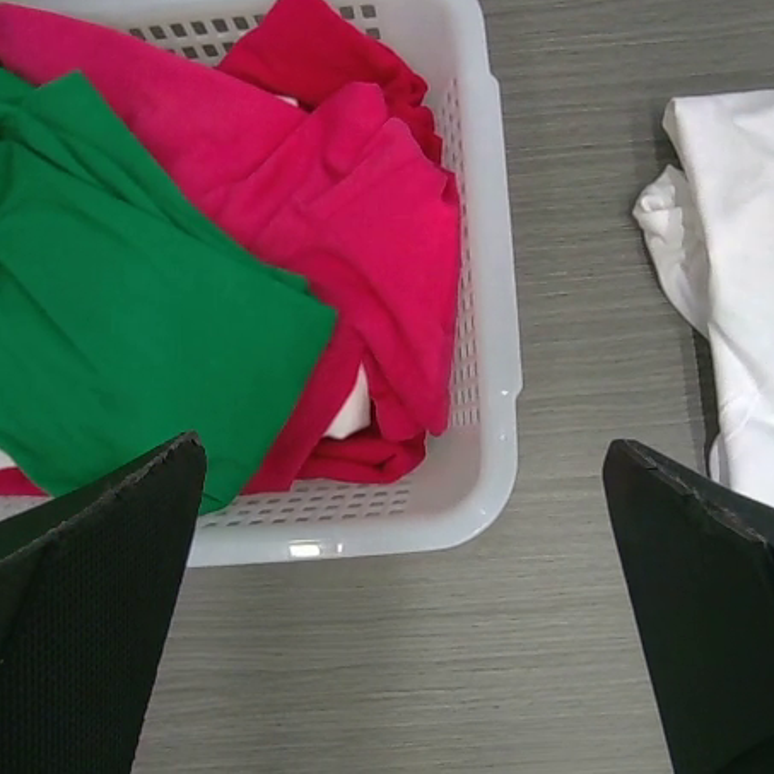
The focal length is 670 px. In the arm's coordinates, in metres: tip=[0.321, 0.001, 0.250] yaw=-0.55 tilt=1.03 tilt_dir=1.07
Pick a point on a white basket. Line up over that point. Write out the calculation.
White basket: pixel (410, 4)
Spot straight below the gripper: (445, 459)
Offset right in the image: about -0.011 m
Offset up in the image: about 0.210 m
Image right, in the arm's axes = (cos(yaw), sin(yaw)) = (cos(-0.55), sin(-0.55)) = (0.853, -0.523)
Image up, in the arm's axes = (-sin(yaw), cos(yaw)) = (0.523, 0.853)
Move = offset right * image right + offset up * image up = -0.011 * (0.853, -0.523) + 0.210 * (0.523, 0.853) = (0.100, 0.185) m
Goal = tip + move = (0.321, 0.001) + (0.100, 0.185) = (0.421, 0.186) m
Distance to move = sqrt(0.100^2 + 0.185^2) = 0.210 m
Lined up to begin with (within 0.02 m)? 0.210 >= 0.02, so no
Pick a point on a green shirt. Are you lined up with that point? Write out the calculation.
Green shirt: pixel (87, 322)
Spot straight below the gripper: (445, 459)
Offset right in the image: about -0.154 m
Offset up in the image: about 0.059 m
Image right, in the arm's axes = (cos(yaw), sin(yaw)) = (cos(-0.55), sin(-0.55)) = (0.853, -0.523)
Image up, in the arm's axes = (-sin(yaw), cos(yaw)) = (0.523, 0.853)
Move = offset right * image right + offset up * image up = -0.154 * (0.853, -0.523) + 0.059 * (0.523, 0.853) = (-0.101, 0.131) m
Goal = tip + move = (0.321, 0.001) + (-0.101, 0.131) = (0.220, 0.132) m
Distance to move = sqrt((-0.101)^2 + 0.131^2) = 0.165 m
Lined up (within 0.02 m)? 0.165 >= 0.02, so no
